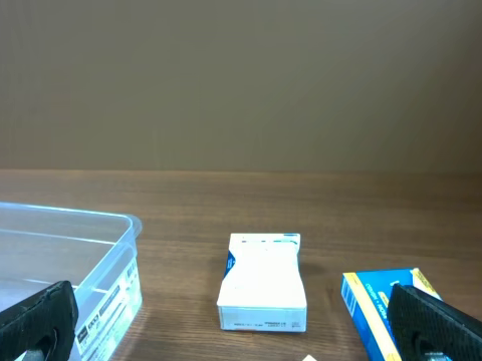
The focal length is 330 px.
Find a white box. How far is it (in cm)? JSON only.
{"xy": [262, 297], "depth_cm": 29.2}
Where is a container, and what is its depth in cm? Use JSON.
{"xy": [4, 249], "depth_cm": 36.2}
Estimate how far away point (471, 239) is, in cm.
42.6
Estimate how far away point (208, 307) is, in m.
0.33
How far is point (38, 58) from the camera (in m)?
0.57
